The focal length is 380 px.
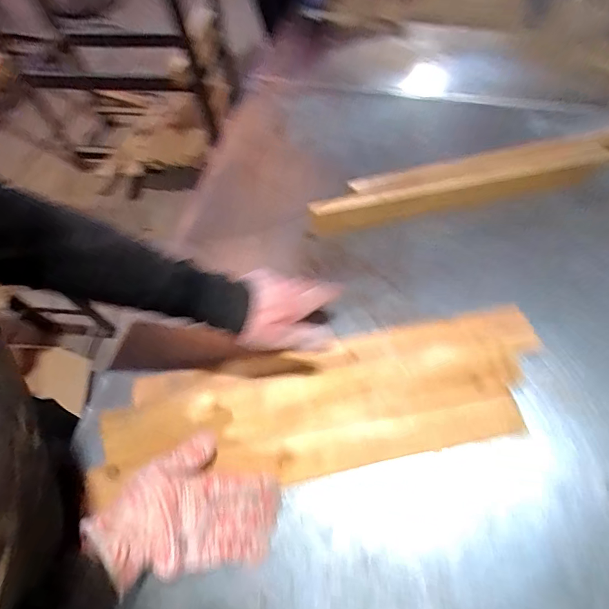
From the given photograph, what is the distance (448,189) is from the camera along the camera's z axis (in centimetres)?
55.8

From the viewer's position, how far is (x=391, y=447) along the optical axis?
43.2 cm

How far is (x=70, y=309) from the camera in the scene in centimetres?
126.5

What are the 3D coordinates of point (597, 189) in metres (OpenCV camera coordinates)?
(0.429, -0.169, 0.561)

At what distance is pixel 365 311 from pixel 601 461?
1.037ft

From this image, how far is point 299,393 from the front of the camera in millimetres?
449

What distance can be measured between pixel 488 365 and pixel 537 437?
0.093 m

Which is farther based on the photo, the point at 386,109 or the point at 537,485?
the point at 386,109

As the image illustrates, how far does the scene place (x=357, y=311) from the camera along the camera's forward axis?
537 millimetres

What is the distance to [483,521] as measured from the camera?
0.400 metres

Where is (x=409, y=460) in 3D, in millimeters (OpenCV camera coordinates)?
(117, 174, 427)

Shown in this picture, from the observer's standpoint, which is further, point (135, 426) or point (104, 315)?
point (104, 315)

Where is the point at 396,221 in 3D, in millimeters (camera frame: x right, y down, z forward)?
(139, -125, 580)

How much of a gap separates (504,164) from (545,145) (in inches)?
2.45

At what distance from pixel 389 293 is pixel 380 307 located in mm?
25

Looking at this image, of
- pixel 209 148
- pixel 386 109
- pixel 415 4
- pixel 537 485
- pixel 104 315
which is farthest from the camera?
pixel 209 148

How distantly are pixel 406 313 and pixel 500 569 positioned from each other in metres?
0.301

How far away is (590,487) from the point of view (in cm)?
41.3

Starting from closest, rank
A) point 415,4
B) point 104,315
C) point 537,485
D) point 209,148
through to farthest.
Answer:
point 537,485
point 415,4
point 104,315
point 209,148

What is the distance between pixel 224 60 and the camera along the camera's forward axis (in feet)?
5.630

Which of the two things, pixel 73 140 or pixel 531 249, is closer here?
pixel 531 249

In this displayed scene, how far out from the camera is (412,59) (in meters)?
0.795

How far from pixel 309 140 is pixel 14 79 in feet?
6.005
